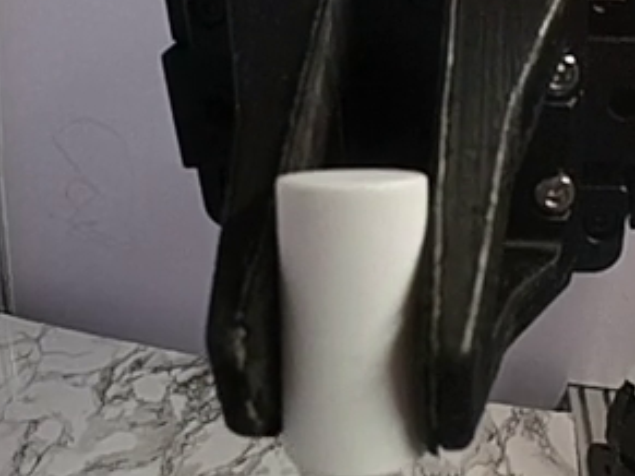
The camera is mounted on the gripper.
- Which one is farther, camera-wise: point (22,62) or point (553,241)?
- Point (22,62).
- When you look at this picture and think about how far things are from the camera, which would you say is nearer, point (243,70) or point (433,252)?
- Point (433,252).
- how far away is point (561,394) from point (579,328)
No need to be exact.
- 9 cm.
- Estimate the real-world distance between point (494,138) and point (553,241). No need to be exact.
- 5 cm.
